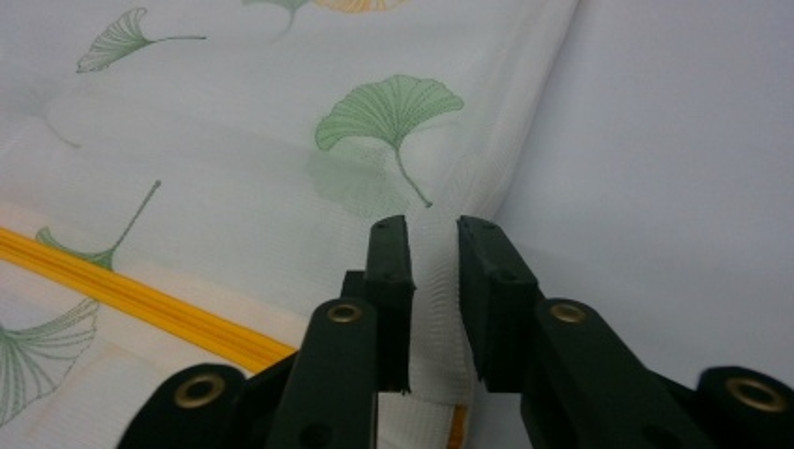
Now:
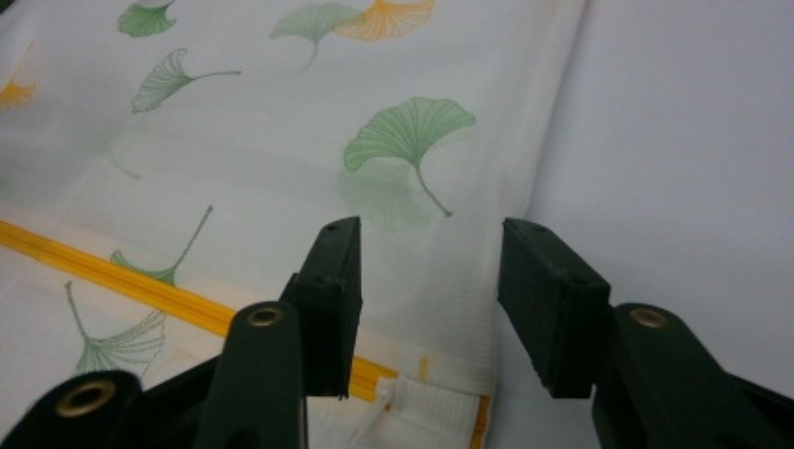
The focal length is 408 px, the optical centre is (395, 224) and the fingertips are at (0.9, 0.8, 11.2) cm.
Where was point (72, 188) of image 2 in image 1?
out of view
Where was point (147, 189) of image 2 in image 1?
[86, 160]
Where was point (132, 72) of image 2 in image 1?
[81, 29]
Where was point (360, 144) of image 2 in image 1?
[334, 121]
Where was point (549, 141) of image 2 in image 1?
[539, 131]
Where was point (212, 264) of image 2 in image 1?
[157, 247]
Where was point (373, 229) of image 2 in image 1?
[344, 214]
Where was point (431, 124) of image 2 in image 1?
[415, 104]
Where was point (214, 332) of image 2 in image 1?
[155, 325]
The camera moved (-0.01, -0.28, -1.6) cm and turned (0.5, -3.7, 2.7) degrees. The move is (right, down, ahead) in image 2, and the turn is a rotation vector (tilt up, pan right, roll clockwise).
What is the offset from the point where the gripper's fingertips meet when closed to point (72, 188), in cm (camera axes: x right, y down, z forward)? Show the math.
In image 1: out of view, so can't triangulate
Estimated depth ~ 20.4 cm
Right of the camera ~ -16.4 cm
Down from the camera ~ -1.9 cm
From the fingertips = (right, down, depth) - fingertips = (-16.4, -1.9, 20.4) - (0.9, 0.8, 11.2) = (-17.3, -2.7, 9.2) cm
Between the fingers? no
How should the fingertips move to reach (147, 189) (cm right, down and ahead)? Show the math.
In image 1: (86, 160)
Lens distortion: small
Without the rotation = (86, 160) rotated by (-0.5, 3.7, -2.7) degrees = (123, 180)
Shift in x = 123 - 147 = -24 px
Pixels from centre = 123 - 395 = -272 px
Depth = (focal length * move right - pixels from centre * move ahead) / shift = (408 * (-0.01) - (-272) * (-1.6)) / (-24) = (-4.08 - 435.2) / (-24) = -439.28 / (-24) = 18.3 cm
Right of the camera ~ -11.3 cm
Down from the camera ~ -1.6 cm
From the fingertips = (right, down, depth) - fingertips = (-11.3, -1.6, 18.3) - (0.9, 0.8, 11.2) = (-12.2, -2.4, 7.1) cm
Between the fingers? no
